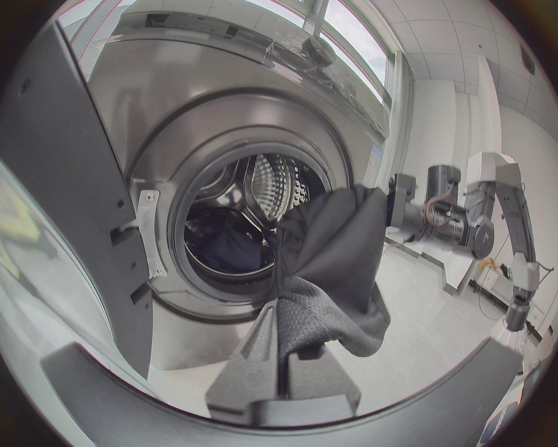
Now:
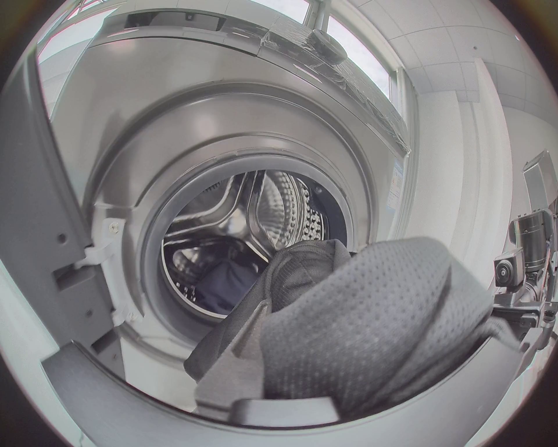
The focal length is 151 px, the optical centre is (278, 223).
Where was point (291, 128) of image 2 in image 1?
[286, 121]
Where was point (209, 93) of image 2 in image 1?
[226, 94]
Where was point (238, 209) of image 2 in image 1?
[235, 184]
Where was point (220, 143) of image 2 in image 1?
[234, 133]
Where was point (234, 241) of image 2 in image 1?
[231, 212]
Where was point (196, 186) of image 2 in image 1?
[218, 166]
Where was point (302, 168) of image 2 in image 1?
[295, 153]
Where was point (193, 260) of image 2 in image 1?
[194, 230]
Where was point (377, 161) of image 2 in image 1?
[356, 146]
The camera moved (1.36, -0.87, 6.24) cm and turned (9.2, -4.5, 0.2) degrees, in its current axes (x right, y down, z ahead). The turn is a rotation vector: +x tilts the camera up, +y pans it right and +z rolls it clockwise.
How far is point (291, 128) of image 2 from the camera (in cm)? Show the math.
In image 1: (286, 121)
Lens distortion: too large to triangulate
Estimated depth ~ 15.4 cm
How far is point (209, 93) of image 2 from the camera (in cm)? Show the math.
In image 1: (226, 94)
Lens distortion: too large to triangulate
Estimated depth ~ 10.4 cm
